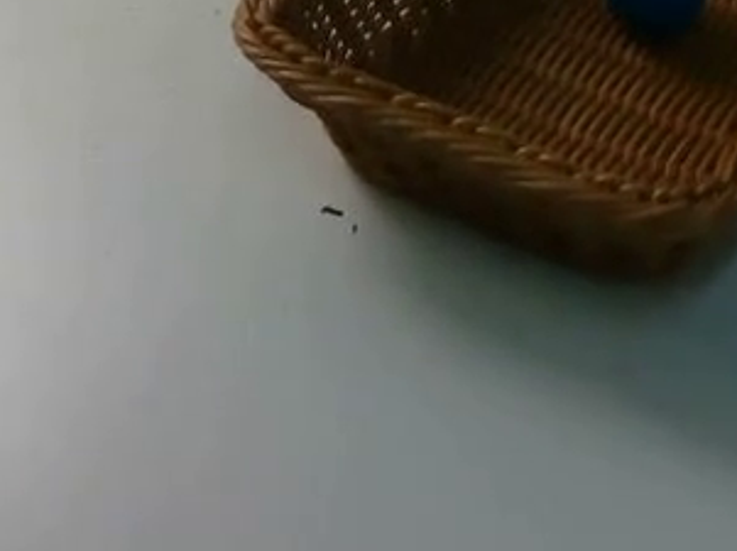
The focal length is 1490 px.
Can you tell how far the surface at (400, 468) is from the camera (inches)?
18 inches
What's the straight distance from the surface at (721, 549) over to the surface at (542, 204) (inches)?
5 inches
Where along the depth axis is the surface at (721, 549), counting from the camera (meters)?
0.43 meters
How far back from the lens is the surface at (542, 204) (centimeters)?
47 centimeters
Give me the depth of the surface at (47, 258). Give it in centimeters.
53 centimeters
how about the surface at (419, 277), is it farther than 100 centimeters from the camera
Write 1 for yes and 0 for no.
0
